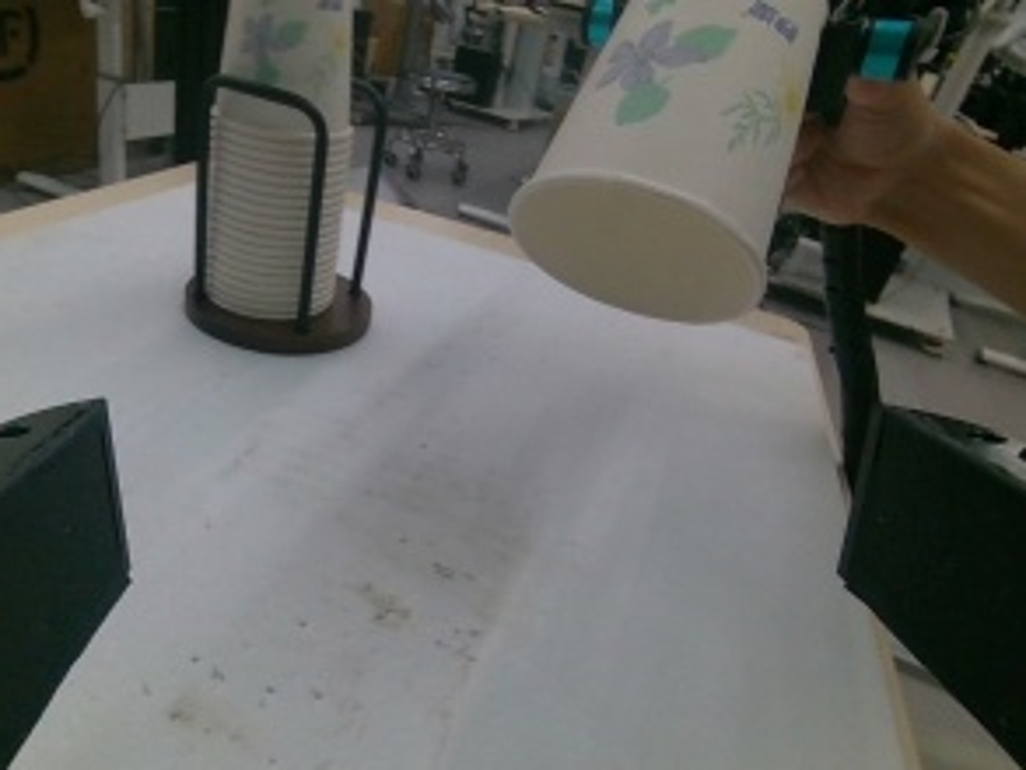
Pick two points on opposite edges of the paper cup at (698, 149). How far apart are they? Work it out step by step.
Real size ≈ 5.4 cm
Edge pixels: (565, 120), (784, 169)
Apparent size = √((784 - 565)² + (169 - 120)²) = 224 px
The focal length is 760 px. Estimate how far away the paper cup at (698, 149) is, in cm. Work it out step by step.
Depth = focal length · real size / apparent size = 760 · 5.4 / 224 = 18.3 cm
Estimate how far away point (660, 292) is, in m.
0.207
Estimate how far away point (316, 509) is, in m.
0.301
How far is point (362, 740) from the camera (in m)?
0.217
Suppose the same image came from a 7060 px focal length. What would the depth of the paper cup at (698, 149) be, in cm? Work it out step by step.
Depth = focal length · real size / apparent size = 7060 · 5.4 / 224 = 170.2 cm
